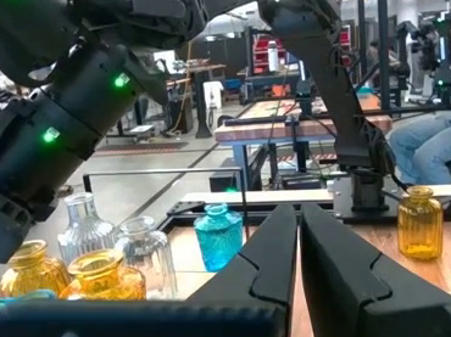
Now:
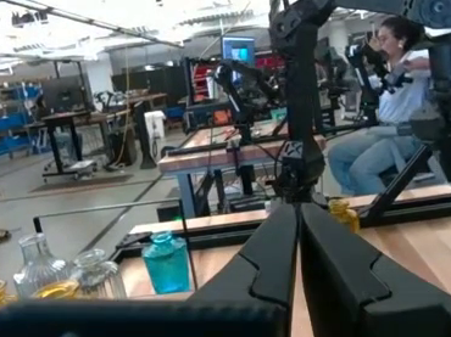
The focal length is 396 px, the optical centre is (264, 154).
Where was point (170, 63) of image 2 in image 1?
[231, 35]
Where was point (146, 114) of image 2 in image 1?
[205, 84]
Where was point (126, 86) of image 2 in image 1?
[187, 56]
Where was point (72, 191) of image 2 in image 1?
[130, 153]
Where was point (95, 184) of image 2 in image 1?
[152, 148]
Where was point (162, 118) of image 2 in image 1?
[220, 89]
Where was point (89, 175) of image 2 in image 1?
[147, 140]
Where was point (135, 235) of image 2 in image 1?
[188, 203]
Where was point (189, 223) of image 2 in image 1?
[244, 196]
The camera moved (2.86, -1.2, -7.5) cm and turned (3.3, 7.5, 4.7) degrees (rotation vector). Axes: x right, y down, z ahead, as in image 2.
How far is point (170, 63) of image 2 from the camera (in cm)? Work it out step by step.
Match in image 1: (231, 35)
Lens distortion: small
Without the rotation = (231, 35) rotated by (-3.3, -7.5, -4.7) degrees = (170, 62)
Disparity in y = 62 - 63 = -1 px, too small to triangulate
Depth: about 537.5 cm
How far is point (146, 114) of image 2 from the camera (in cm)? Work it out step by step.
Match in image 1: (205, 84)
Lens distortion: small
Without the rotation = (205, 84) rotated by (-3.3, -7.5, -4.7) degrees = (147, 113)
Disparity in x = 147 - 146 = 1 px, too small to triangulate
Depth: about 520.1 cm
